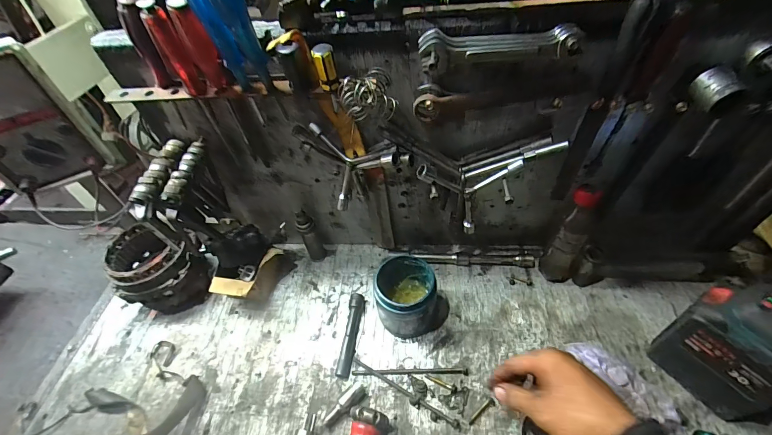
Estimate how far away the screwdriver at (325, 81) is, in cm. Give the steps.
Edge pixels: (323, 43), (336, 112)
Physical span across the view ≈ 7.6 cm
Apparent span = sqrt((336 - 323)^2 + (112 - 43)^2) = 70 px
Focal length ≈ 350 px
Distance = focal length * physical span / apparent span = 350 * 7.6 / 70 = 38.0 cm
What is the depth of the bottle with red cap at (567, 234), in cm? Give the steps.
Edge pixels: (591, 185), (549, 281)
Physical span across the view ≈ 16.2 cm
Apparent span = sqrt((591 - 549)^2 + (281 - 185)^2) = 105 px
Distance = focal length * physical span / apparent span = 350 * 16.2 / 105 = 54.0 cm
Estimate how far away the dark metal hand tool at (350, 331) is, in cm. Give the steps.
Edge pixels: (359, 294), (341, 379)
Physical span across the view ≈ 13.7 cm
Apparent span = sqrt((359 - 341)^2 + (379 - 294)^2) = 87 px
Distance = focal length * physical span / apparent span = 350 * 13.7 / 87 = 55.1 cm
